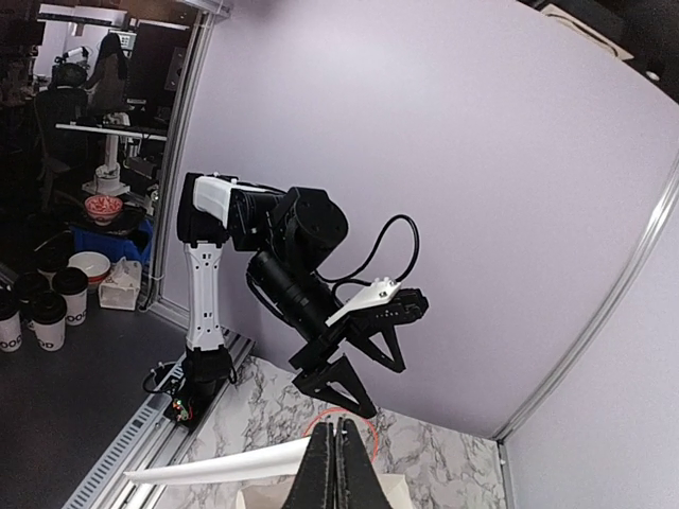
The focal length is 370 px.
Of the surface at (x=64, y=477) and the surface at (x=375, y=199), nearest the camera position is the surface at (x=64, y=477).
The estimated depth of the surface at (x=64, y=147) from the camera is 1.768 m.
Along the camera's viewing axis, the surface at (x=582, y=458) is 0.542 m out.
